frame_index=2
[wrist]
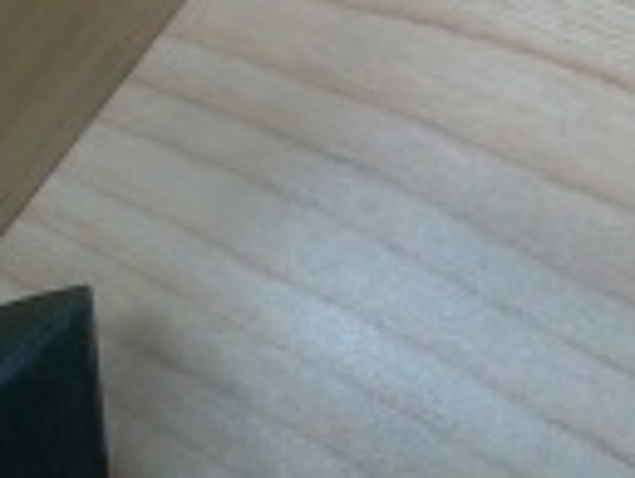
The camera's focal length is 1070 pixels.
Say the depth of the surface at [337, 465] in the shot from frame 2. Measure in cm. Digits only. 10.2
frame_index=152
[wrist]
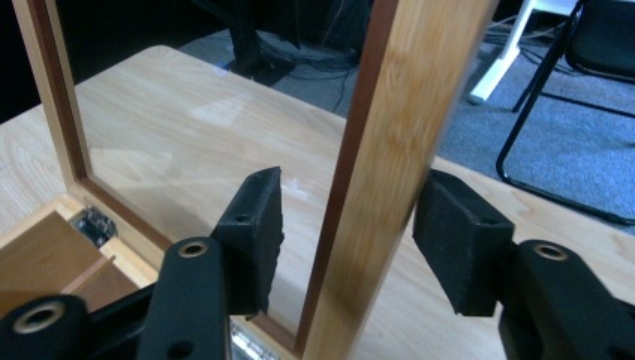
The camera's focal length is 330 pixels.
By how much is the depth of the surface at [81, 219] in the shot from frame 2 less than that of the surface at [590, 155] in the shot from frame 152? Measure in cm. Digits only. 101.2
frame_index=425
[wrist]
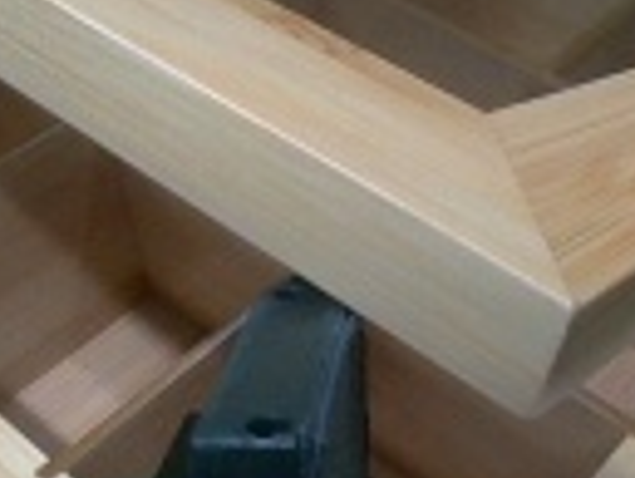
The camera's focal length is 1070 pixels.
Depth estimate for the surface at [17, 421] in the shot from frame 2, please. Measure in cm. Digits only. 7.6
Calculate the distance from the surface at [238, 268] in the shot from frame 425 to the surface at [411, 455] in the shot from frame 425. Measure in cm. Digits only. 5.9
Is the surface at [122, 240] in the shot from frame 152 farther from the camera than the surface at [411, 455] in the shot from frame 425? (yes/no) no
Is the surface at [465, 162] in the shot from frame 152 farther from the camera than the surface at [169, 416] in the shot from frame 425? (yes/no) yes
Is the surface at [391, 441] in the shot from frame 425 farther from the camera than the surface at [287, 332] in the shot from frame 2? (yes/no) yes
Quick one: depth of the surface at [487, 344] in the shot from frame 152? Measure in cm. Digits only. 22.4
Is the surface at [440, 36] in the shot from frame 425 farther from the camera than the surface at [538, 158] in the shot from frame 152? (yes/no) no
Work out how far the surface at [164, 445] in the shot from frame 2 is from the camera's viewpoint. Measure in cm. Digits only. 10.5
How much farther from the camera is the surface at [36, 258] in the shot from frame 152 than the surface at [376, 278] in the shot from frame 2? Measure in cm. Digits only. 11.5
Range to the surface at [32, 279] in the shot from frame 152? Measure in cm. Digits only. 23.1
